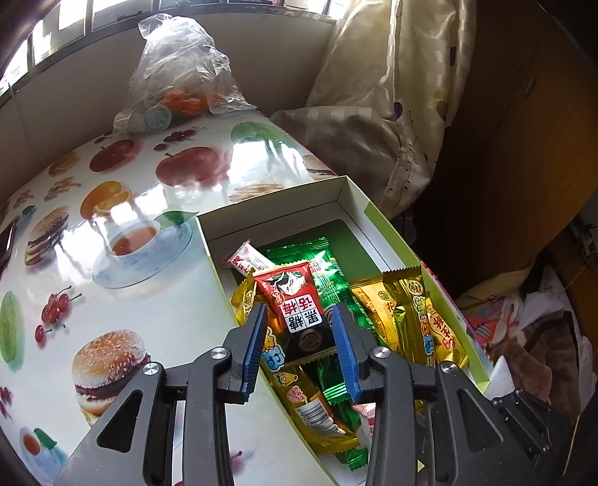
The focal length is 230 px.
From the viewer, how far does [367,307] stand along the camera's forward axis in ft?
0.514

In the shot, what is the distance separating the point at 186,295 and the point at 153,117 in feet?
0.982

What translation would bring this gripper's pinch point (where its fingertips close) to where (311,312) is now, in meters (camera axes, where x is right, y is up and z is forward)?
(0.008, -0.001, -0.001)

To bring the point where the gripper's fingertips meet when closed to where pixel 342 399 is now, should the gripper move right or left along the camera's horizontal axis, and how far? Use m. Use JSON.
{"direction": "right", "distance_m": 0.026}

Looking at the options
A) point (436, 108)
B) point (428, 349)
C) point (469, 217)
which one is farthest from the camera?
point (469, 217)

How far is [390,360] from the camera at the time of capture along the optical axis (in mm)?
72

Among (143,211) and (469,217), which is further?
(469,217)

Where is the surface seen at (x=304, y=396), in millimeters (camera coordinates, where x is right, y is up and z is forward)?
(4, -83, 113)

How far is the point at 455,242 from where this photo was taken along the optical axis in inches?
28.45

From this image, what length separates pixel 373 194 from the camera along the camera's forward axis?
1.675ft

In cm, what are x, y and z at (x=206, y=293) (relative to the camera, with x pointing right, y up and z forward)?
(-7.1, -3.3, 16.7)

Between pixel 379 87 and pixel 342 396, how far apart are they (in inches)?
24.35

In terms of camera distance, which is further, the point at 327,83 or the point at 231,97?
the point at 327,83

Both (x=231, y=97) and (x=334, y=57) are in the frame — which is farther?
(x=334, y=57)

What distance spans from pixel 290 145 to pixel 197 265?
0.693ft

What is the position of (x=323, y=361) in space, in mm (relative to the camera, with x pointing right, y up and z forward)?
(15, -65, 124)

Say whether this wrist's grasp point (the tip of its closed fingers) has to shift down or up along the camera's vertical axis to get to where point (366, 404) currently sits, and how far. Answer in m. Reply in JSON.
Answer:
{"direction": "down", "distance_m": 0.059}

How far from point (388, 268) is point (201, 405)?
0.191 m

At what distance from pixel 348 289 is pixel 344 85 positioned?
56.1cm

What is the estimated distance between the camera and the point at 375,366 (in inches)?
2.86

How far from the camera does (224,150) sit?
0.269 metres

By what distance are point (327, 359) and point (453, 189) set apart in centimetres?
83.1

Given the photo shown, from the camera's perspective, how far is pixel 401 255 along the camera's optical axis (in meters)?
0.187

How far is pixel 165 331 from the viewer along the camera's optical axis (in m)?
0.144

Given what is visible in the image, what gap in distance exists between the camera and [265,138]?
0.979 ft

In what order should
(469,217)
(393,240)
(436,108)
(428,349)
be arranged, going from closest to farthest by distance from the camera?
(428,349)
(393,240)
(436,108)
(469,217)

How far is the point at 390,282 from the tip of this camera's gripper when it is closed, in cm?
6.8
